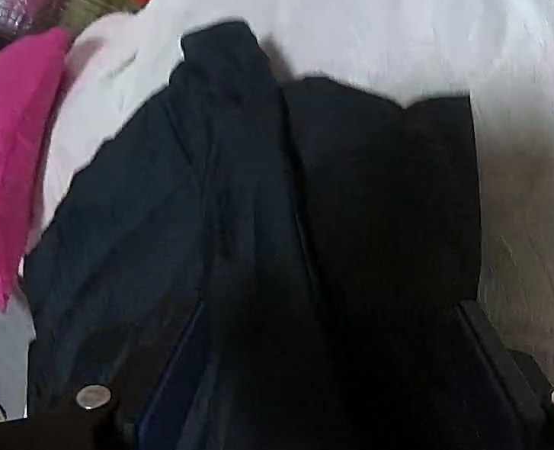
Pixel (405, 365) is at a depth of 5 inches.
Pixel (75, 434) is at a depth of 3 inches.
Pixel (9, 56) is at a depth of 22 inches.
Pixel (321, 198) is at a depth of 6 inches.
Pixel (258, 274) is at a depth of 7 inches.
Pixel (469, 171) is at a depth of 6 inches.
